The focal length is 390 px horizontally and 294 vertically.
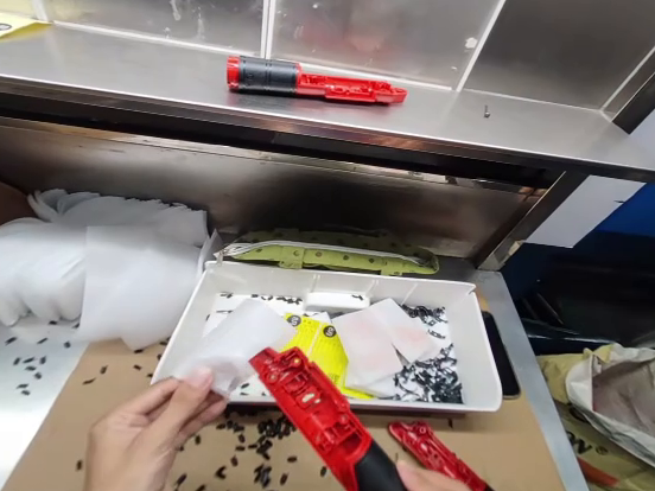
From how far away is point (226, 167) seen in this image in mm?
559

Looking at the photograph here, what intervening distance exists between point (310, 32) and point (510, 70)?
228 millimetres

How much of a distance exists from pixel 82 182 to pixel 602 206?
2.662 ft

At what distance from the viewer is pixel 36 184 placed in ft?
2.06

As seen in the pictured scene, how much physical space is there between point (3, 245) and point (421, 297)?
1.906ft

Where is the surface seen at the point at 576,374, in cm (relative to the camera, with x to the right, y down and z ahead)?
(46.8, 30.9, 76.9)

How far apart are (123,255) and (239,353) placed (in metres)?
0.32

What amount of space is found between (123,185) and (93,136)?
115 mm

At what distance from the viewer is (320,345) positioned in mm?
559

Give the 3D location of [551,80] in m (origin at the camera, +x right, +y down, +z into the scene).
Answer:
(0.260, -0.249, 0.379)

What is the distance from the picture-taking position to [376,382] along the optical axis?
0.53 metres

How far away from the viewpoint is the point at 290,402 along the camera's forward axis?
319mm

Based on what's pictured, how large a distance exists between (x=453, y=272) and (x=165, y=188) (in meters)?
0.53

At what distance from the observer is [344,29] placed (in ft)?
1.09

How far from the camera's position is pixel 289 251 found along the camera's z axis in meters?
0.53

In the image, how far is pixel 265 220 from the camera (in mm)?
719

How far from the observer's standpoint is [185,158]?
54.6cm

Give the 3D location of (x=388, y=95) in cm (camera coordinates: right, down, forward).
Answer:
(5.4, -17.7, 31.5)
